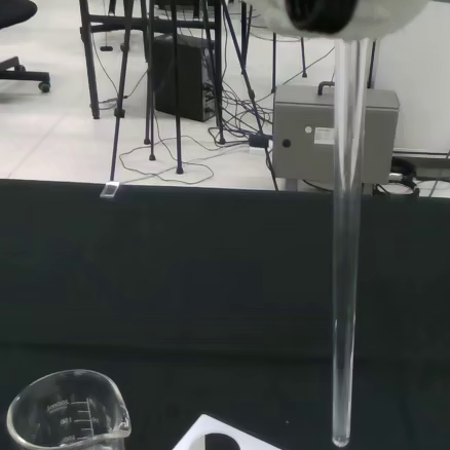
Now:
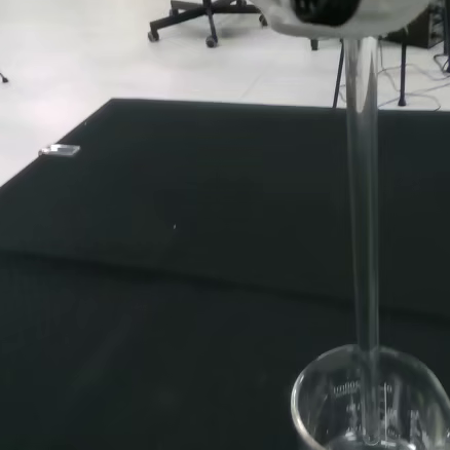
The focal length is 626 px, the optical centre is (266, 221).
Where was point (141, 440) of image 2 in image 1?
out of view
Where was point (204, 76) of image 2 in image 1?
out of view
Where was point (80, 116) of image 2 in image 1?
out of view
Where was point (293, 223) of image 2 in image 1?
[41, 286]
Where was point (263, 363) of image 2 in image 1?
[5, 405]
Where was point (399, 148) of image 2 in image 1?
[139, 219]
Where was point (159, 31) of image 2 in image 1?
out of view
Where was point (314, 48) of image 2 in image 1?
[96, 117]
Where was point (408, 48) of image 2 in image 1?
[183, 121]
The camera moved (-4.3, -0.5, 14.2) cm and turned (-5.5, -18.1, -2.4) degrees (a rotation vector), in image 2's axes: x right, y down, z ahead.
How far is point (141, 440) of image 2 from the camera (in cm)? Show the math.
Match in image 1: out of view, so can't triangulate
Estimated depth ≈ 39.0 cm
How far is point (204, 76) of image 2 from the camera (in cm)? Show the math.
Match in image 1: out of view, so can't triangulate
Estimated depth ≈ 280.9 cm
